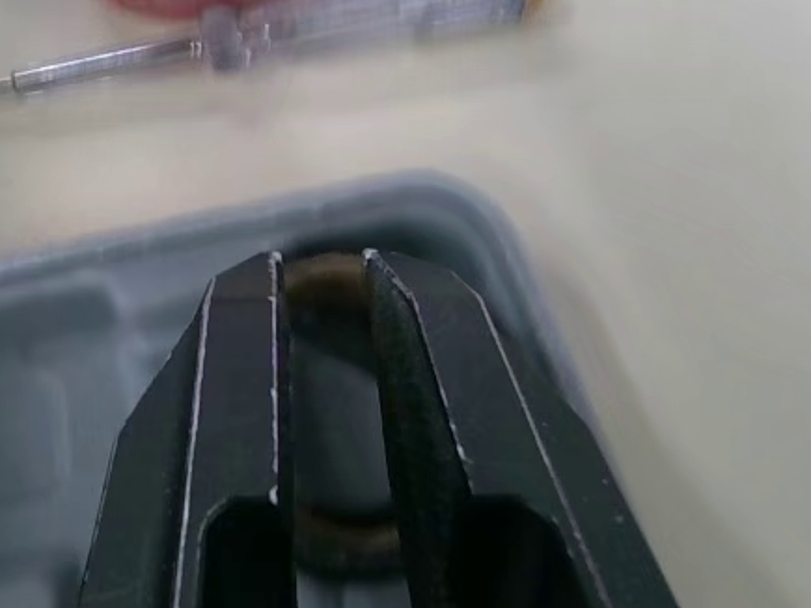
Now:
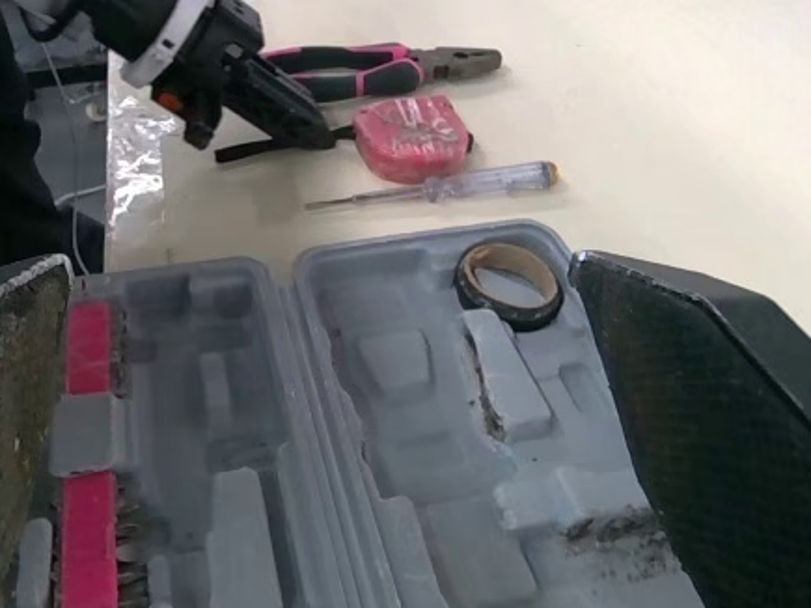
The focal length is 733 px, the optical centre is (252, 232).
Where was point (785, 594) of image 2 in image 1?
on the gripper
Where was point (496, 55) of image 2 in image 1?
out of view
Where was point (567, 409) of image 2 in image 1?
out of view
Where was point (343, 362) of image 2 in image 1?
out of view
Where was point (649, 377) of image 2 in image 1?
on the gripper
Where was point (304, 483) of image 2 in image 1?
out of view
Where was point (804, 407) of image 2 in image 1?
on the gripper
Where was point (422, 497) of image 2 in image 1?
out of view
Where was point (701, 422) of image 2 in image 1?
on the gripper
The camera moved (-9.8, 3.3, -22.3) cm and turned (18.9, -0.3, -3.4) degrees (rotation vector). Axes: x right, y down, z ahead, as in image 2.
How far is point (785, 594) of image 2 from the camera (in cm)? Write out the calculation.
In image 1: it moves with the camera, so can't triangulate
Estimated depth: about 6.2 cm
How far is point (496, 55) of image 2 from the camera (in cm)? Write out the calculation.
In image 1: out of view, so can't triangulate
Estimated depth: about 46.0 cm
